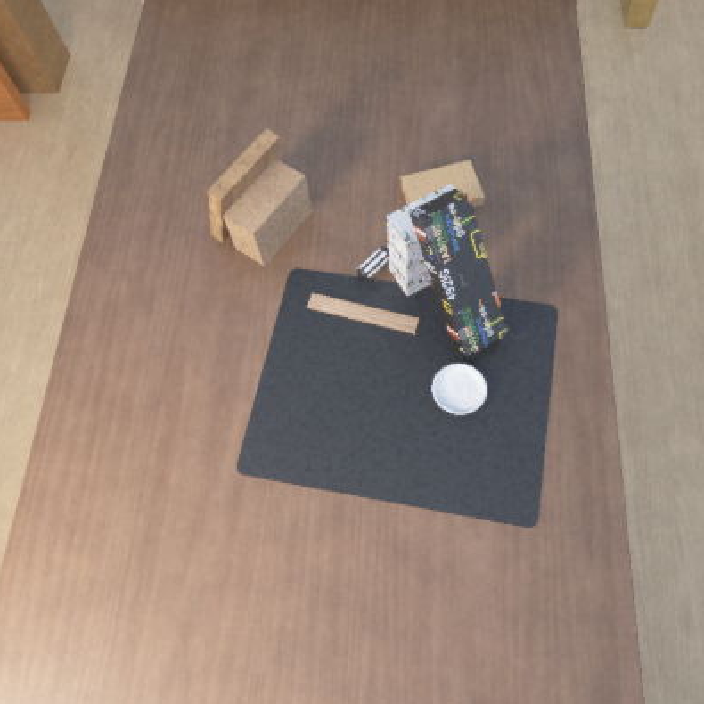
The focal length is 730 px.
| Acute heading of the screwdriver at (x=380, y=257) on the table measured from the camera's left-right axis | 46° |
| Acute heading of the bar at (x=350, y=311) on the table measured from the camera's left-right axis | 17° |
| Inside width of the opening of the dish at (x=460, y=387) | 7.7 cm |
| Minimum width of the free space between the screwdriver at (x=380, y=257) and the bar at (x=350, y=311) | 4.4 cm |
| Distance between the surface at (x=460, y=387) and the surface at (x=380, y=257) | 25.5 cm |
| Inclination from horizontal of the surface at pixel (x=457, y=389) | 0° |
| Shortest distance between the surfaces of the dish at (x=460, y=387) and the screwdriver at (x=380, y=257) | 19.9 cm |
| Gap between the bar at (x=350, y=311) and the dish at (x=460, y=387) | 7.9 cm |
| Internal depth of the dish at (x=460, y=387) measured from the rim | 1.1 cm |
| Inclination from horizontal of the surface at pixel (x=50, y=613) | 0° |
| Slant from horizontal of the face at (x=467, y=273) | 54° |
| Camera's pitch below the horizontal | 66° |
